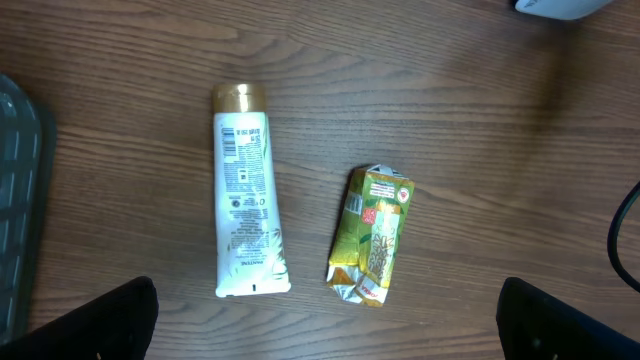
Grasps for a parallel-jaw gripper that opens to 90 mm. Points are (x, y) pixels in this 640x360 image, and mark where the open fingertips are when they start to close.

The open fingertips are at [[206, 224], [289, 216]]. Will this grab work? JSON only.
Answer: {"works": true}

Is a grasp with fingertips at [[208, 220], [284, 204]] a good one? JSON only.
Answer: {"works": true}

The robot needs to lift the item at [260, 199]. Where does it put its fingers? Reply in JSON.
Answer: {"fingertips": [[205, 195], [287, 194]]}

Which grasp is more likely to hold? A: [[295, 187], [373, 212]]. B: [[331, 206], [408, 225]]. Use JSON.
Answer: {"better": "B", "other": "finger_hits_object"}

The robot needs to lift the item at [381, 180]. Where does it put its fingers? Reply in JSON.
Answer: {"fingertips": [[329, 222], [401, 240]]}

